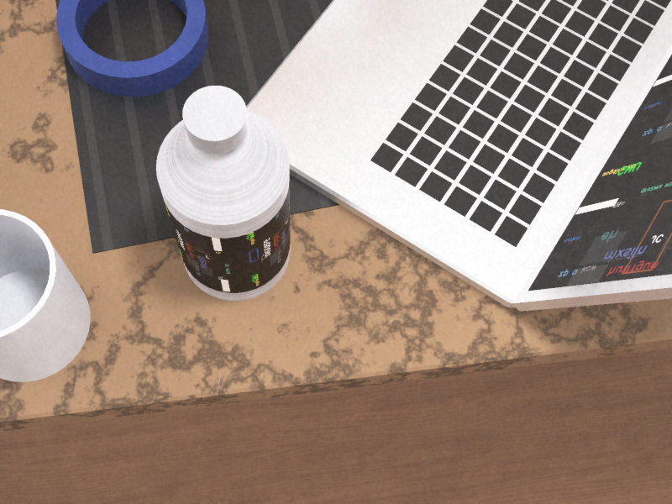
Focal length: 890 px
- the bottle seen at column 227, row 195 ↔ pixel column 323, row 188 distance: 14.8 centimeters
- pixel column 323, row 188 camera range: 58.2 centimeters
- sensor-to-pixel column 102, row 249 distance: 57.0 centimeters
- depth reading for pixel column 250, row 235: 47.2 centimeters
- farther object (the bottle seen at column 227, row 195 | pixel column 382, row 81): pixel column 382, row 81
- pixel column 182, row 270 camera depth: 56.8 centimeters
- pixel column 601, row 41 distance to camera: 63.2 centimeters
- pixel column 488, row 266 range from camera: 56.4 centimeters
